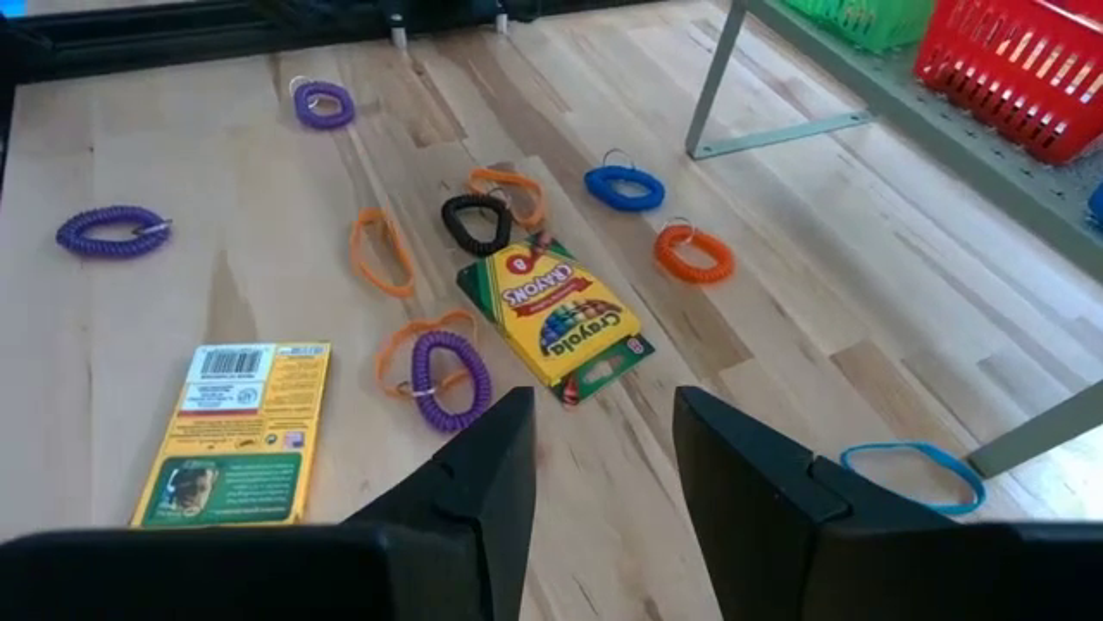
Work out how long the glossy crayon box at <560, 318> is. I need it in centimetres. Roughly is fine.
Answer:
I'd guess 11 centimetres.
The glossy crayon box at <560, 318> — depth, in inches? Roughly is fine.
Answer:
It's roughly 13 inches from the lens.
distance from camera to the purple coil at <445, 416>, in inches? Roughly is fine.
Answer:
12 inches, roughly.
